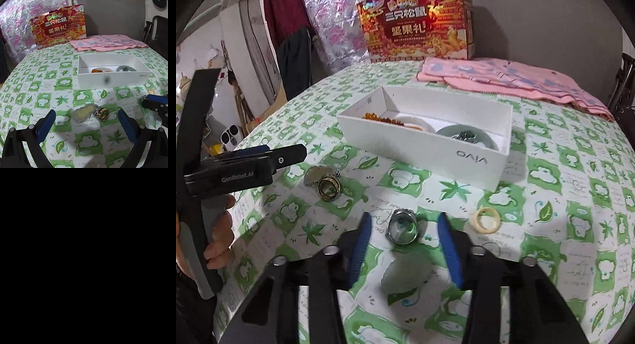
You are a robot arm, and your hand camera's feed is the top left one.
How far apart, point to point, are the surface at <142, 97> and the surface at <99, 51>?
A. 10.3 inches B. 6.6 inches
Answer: A
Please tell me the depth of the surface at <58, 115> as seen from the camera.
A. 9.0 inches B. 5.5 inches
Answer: B
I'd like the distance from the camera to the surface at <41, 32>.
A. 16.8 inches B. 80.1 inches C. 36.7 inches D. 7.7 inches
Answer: A
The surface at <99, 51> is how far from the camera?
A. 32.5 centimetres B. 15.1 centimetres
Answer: A
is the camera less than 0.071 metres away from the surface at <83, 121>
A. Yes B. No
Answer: B
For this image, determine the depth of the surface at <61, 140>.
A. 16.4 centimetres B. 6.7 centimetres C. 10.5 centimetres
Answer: C
